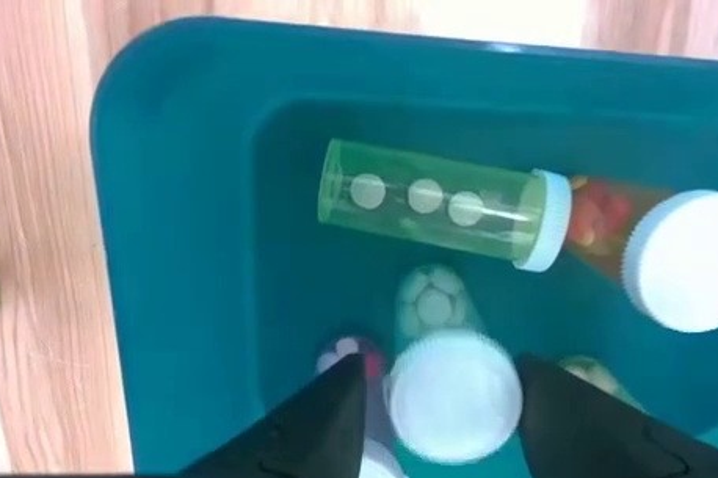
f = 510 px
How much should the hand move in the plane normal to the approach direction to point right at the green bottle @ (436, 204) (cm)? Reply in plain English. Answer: The gripper should go 0.1 cm right and 2.8 cm up.
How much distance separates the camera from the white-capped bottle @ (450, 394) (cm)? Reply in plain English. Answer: Roughly 9.7 cm from the viewpoint.
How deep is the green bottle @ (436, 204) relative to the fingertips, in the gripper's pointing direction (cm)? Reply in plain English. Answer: Around 4.0 cm forward.
